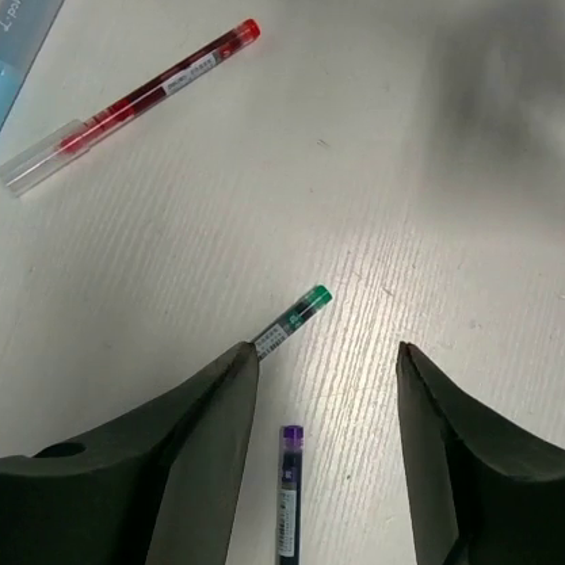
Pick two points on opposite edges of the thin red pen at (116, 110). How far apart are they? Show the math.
Real size ≈ 14.2 cm
Edges: (4, 185), (253, 20)
Size in pixels = √((253 − 4)² + (185 − 20)²) = 299 px
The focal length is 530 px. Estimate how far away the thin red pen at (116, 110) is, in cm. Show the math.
Distance from the camera = focal length × real size ÷ size in pixels = 530 × 14.2 ÷ 299 = 25.2 cm
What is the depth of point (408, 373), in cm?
13.0
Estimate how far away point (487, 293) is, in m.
0.282
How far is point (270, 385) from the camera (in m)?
0.255
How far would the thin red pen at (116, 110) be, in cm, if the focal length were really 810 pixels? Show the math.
Distance from the camera = focal length × real size ÷ size in pixels = 810 × 14.2 ÷ 299 = 38.5 cm
